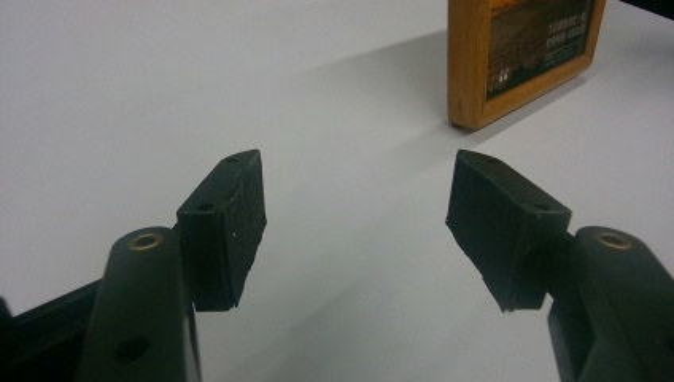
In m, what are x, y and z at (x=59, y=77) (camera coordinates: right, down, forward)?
(-0.173, -0.071, 0.213)

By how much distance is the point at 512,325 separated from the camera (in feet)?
0.472

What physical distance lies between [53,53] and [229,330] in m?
0.230

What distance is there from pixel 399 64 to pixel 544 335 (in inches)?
8.50

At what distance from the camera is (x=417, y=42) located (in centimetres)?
31.1

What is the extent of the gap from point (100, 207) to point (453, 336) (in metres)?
0.163

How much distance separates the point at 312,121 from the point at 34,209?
144 millimetres

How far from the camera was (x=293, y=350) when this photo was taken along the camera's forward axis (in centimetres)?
12.6

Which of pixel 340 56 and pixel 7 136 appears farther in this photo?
pixel 340 56

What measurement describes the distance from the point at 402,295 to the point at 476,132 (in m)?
0.136

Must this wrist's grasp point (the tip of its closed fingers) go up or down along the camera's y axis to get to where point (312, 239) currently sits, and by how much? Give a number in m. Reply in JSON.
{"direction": "down", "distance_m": 0.027}

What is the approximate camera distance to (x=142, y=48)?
246 millimetres

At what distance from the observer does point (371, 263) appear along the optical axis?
6.10 inches

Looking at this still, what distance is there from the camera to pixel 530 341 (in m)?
0.140

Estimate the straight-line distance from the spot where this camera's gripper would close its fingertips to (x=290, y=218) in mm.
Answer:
66

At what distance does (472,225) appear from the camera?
0.315ft

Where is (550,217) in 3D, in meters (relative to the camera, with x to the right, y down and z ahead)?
(0.047, 0.006, 0.075)

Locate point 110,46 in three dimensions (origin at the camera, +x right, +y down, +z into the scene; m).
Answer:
(-0.161, -0.102, 0.243)

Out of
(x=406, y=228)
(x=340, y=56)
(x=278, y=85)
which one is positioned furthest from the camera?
(x=340, y=56)

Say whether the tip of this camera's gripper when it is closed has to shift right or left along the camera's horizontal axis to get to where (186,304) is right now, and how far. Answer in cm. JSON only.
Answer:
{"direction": "left", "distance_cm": 3.0}

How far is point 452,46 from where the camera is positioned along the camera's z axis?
206 millimetres

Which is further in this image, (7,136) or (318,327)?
(7,136)

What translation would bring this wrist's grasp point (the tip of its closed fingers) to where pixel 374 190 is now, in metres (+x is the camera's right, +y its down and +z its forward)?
(0.015, 0.004, 0.077)

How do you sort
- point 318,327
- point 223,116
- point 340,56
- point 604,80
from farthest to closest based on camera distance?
point 604,80 > point 340,56 > point 223,116 > point 318,327

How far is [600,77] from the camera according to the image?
1.030ft

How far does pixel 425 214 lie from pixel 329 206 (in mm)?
50

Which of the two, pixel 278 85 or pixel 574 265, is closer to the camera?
pixel 574 265
